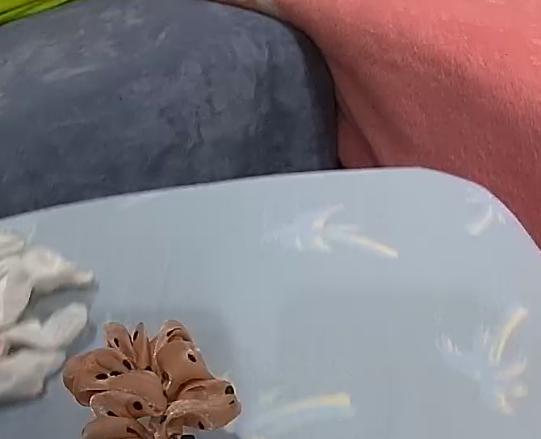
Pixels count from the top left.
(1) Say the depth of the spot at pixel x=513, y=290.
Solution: The spot at pixel x=513, y=290 lies at roughly 8.0 in from the camera.
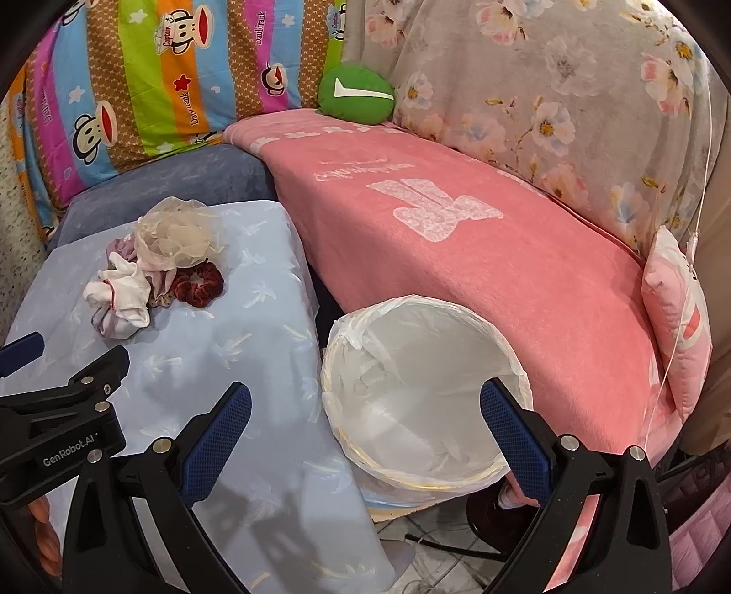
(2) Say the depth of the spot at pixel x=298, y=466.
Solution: The spot at pixel x=298, y=466 lies at roughly 8.9 in from the camera.
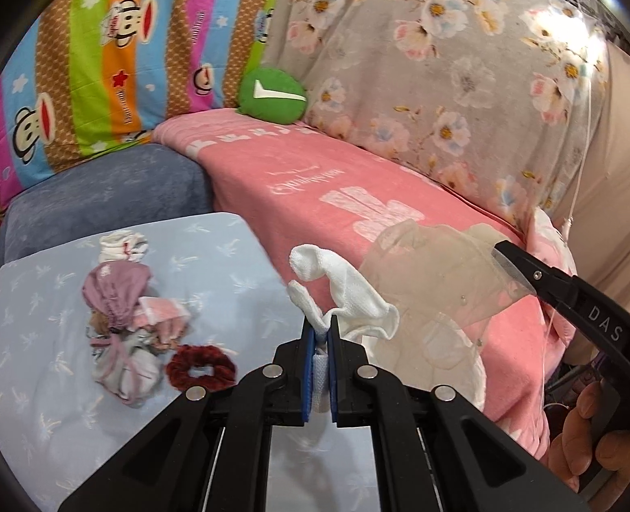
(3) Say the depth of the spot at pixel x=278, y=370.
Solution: The spot at pixel x=278, y=370 lies at roughly 3.1 in from the camera.
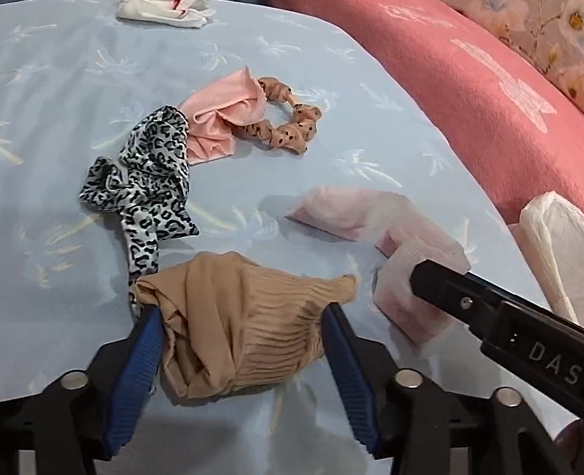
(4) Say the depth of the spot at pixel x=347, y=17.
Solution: The spot at pixel x=347, y=17 lies at roughly 19.9 in from the camera.
